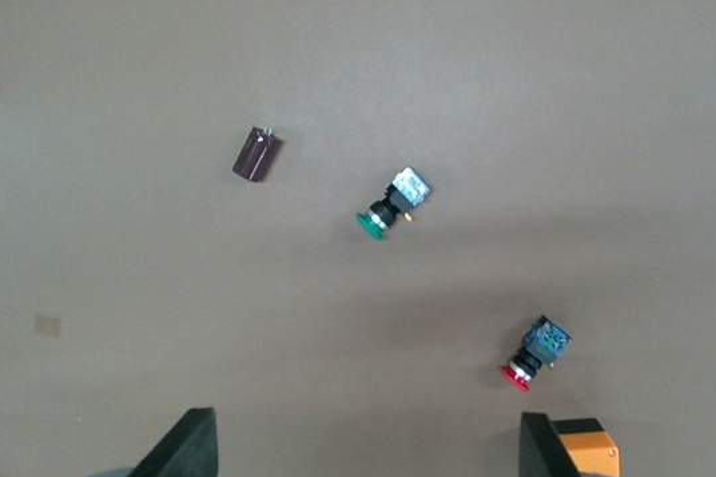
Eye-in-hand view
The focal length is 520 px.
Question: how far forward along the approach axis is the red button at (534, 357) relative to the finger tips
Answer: About 37.5 cm along the axis.

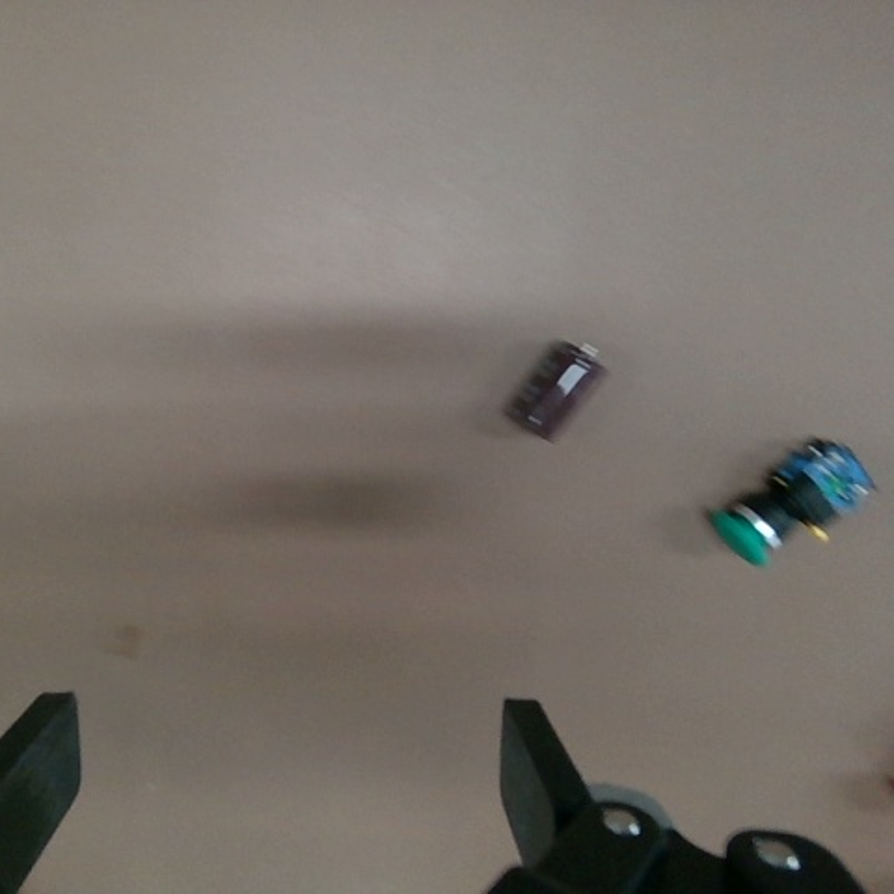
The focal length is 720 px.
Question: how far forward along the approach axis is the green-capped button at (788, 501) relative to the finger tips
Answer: About 24.2 cm along the axis.

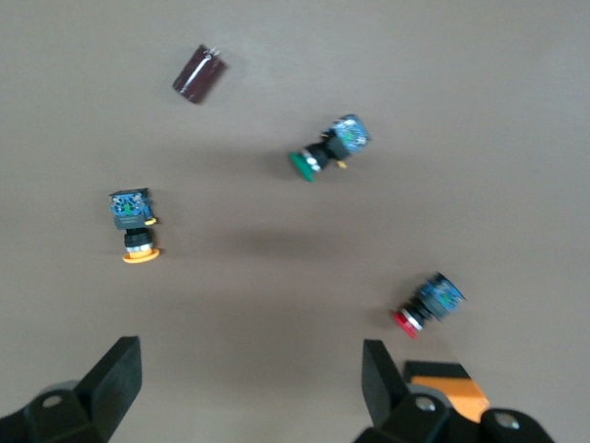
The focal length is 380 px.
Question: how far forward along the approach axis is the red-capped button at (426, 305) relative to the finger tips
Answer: About 26.2 cm along the axis.

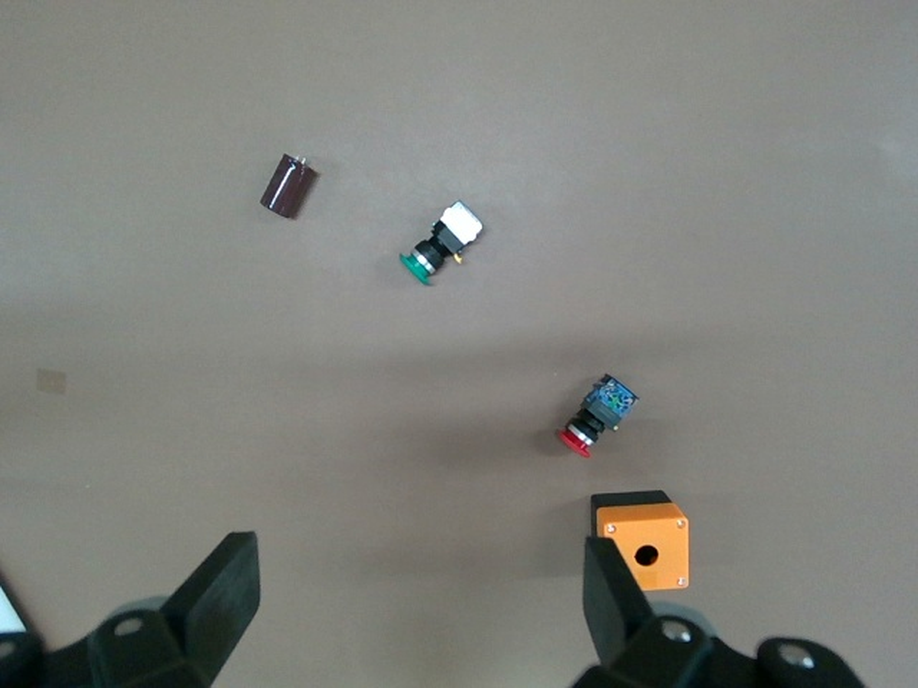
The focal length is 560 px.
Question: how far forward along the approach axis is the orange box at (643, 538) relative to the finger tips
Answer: About 32.5 cm along the axis.

